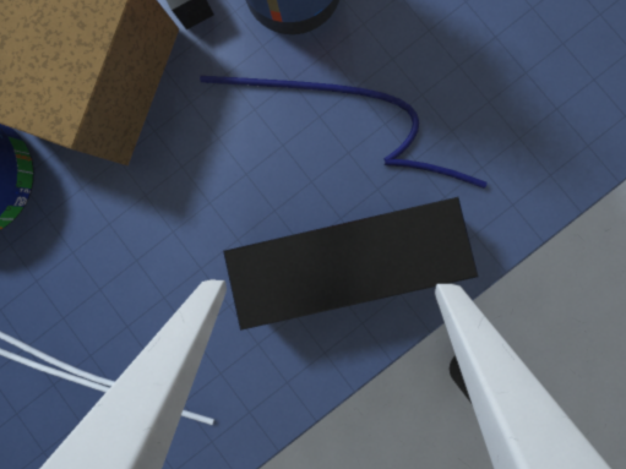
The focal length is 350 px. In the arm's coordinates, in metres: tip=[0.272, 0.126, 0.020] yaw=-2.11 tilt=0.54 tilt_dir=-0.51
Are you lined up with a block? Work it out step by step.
Block: pixel (350, 263)
Spot straight below the gripper: (332, 263)
Gap right in the picture ~ 0.010 m
Gap up in the picture ~ 0.000 m
Picture right, in the arm's axes = (cos(yaw), sin(yaw)) = (cos(-2.11), sin(-2.11)) = (-0.513, -0.858)
Picture up, in the arm's axes = (-sin(yaw), cos(yaw)) = (0.858, -0.513)
Move = gap right * picture right + gap up * picture up = 0.010 * (-0.513, -0.858) + 0.000 * (0.858, -0.513) = (-0.005, -0.009) m
Goal = tip + move = (0.272, 0.126) + (-0.005, -0.009) = (0.267, 0.117) m
Length of the move = sqrt((-0.005)**2 + (-0.009)**2) = 0.010 m
Lined up (within 0.02 m)? 0.010 < 0.02, so yes
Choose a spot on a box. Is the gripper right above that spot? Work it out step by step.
Box: pixel (66, 52)
Spot straight below the gripper: (332, 263)
Gap right in the picture ~ -0.149 m
Gap up in the picture ~ 0.115 m
Picture right, in the arm's axes = (cos(yaw), sin(yaw)) = (cos(-2.11), sin(-2.11)) = (-0.513, -0.858)
Picture up, in the arm's axes = (-sin(yaw), cos(yaw)) = (0.858, -0.513)
Move = gap right * picture right + gap up * picture up = -0.149 * (-0.513, -0.858) + 0.115 * (0.858, -0.513) = (0.175, 0.069) m
Goal = tip + move = (0.272, 0.126) + (0.175, 0.069) = (0.447, 0.195) m
Length of the move = sqrt(0.175**2 + 0.069**2) = 0.188 m
Lined up (within 0.02 m)? 0.188 >= 0.02, so no
